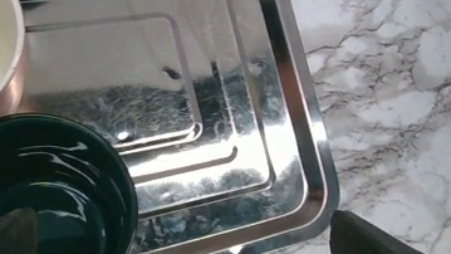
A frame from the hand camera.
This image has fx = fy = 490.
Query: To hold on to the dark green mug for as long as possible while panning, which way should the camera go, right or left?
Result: Left
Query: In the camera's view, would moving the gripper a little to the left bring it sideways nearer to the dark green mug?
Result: Yes
